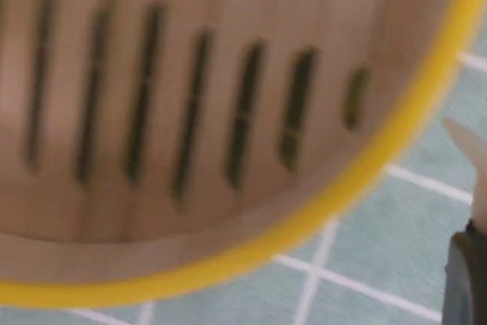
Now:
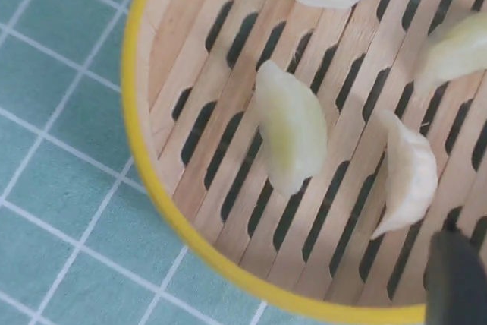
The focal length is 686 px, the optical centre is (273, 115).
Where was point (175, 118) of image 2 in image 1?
out of view
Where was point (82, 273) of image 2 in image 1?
out of view
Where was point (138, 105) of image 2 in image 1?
out of view
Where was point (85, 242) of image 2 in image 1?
out of view
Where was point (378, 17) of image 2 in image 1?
out of view
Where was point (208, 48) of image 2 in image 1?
out of view
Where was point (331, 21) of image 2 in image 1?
out of view
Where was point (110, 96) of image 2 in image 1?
out of view
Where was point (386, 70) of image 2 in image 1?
out of view
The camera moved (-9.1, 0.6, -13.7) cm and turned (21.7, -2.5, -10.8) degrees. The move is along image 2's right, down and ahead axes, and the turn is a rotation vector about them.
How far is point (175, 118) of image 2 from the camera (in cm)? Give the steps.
Same point in image 1: out of view, so can't triangulate
Depth ≈ 33.1 cm
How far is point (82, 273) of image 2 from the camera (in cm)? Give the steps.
Same point in image 1: out of view, so can't triangulate
Depth ≈ 34.5 cm
